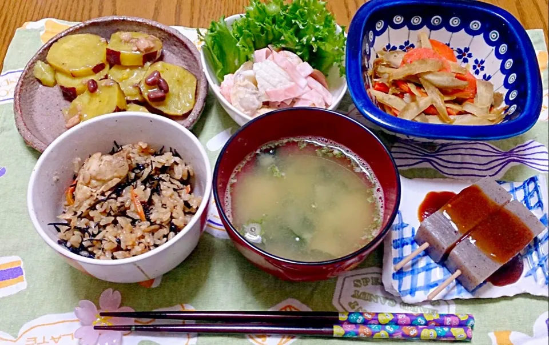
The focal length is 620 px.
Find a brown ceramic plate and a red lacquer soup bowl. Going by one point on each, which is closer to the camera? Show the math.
Brown ceramic plate: at (52, 101), depth ≈ 46.9 cm
Red lacquer soup bowl: at (306, 128), depth ≈ 42.0 cm
Depths: 42.0 < 46.9
Closer: red lacquer soup bowl
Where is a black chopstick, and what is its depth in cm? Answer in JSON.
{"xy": [293, 329], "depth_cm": 37.8}
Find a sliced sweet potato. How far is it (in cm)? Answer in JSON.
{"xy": [97, 101], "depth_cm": 45.1}
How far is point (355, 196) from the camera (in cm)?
40.8
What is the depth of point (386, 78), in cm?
47.0
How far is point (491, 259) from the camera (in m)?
0.383
